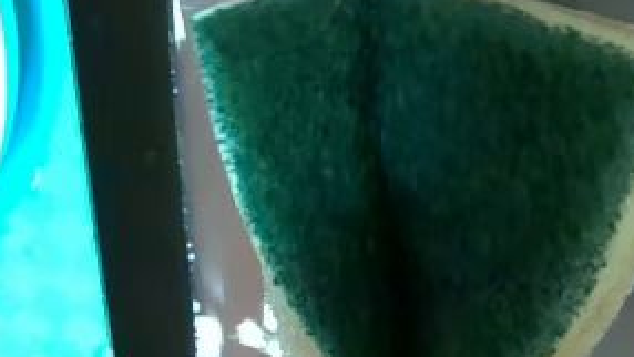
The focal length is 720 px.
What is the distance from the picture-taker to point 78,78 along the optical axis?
16.8 cm

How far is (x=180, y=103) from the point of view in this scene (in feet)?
0.675

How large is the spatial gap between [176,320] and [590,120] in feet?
0.557

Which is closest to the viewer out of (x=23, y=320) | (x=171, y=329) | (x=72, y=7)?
(x=72, y=7)

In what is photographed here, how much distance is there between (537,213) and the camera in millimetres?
76

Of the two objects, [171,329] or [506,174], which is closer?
[506,174]

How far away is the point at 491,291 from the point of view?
7.8cm

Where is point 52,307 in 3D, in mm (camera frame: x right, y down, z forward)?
(-83, 41, 242)

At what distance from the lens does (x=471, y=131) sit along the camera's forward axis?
0.079 m

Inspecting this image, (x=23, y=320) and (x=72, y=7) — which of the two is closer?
(x=72, y=7)

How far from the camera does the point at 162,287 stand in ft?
0.695

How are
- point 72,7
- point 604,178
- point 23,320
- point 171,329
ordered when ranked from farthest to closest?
point 23,320 > point 171,329 > point 72,7 > point 604,178

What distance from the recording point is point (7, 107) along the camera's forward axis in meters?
0.215

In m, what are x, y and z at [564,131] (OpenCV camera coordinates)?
(0.027, -0.005, 0.075)

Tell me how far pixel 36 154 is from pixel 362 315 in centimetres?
16.7

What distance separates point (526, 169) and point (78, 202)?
17.7 cm

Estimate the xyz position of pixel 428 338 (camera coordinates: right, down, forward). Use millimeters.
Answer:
(13, 18, 79)

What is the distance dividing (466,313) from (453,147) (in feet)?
0.061

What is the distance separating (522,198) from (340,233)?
2.1 centimetres

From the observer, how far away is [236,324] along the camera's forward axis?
23.0 cm

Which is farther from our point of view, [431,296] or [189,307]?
[189,307]

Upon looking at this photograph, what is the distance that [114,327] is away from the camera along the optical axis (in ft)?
0.629
